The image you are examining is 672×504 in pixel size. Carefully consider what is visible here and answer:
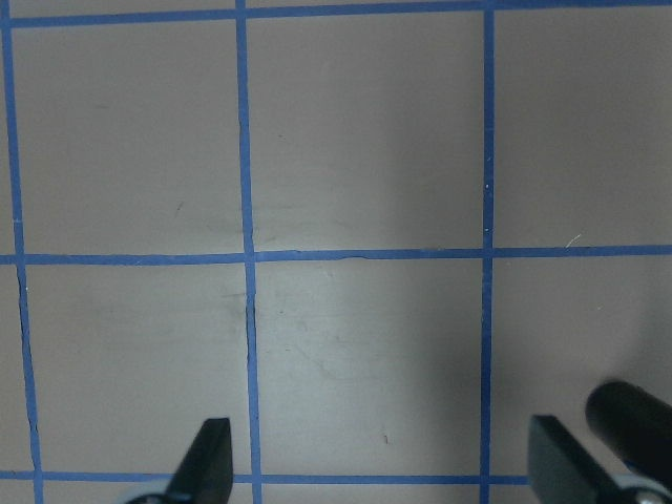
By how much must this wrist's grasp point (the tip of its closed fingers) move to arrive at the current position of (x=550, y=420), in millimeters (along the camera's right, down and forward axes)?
(48, -10, -23)

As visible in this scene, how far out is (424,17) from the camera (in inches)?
18.44

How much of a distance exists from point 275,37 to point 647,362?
49.6cm

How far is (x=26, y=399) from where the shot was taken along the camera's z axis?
0.520 m

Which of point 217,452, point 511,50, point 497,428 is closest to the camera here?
point 217,452

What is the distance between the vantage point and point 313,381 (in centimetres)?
50.6

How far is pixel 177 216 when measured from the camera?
49.6cm

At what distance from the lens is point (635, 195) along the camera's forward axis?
47.6cm

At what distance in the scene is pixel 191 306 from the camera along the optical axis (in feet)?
1.652

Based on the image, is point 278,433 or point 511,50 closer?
point 511,50

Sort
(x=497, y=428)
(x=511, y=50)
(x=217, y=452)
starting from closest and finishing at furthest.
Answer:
(x=217, y=452)
(x=511, y=50)
(x=497, y=428)

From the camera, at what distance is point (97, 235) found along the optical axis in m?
0.501

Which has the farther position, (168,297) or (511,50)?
(168,297)

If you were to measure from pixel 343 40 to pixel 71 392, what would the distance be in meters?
0.461

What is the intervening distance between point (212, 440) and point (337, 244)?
0.368 meters

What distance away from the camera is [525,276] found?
487 millimetres

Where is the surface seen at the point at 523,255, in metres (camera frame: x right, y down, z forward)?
(0.183, 0.005, 0.486)

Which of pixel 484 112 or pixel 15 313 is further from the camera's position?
pixel 15 313

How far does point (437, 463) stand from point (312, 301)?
21.5 centimetres

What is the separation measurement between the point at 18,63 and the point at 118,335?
0.294 metres

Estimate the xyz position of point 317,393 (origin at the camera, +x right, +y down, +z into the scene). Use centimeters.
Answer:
(-2.4, 14.8, 50.7)

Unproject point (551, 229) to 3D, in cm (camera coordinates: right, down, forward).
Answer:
(20.9, -2.2, 48.2)

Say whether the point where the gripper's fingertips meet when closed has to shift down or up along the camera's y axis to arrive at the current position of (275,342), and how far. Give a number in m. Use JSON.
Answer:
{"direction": "down", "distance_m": 0.037}

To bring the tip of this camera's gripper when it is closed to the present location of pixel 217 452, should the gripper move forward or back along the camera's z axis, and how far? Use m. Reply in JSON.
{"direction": "back", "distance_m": 0.030}

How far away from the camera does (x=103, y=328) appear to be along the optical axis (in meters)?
0.510

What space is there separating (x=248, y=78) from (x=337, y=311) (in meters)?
0.250

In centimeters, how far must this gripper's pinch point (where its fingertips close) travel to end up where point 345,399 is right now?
35.9
